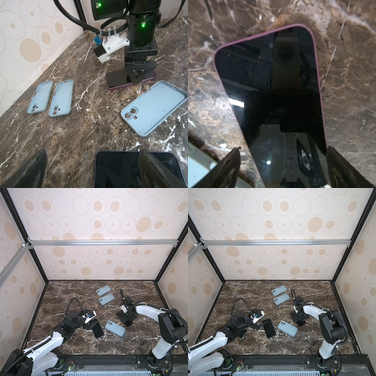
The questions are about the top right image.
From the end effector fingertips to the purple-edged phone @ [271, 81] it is 6 cm.
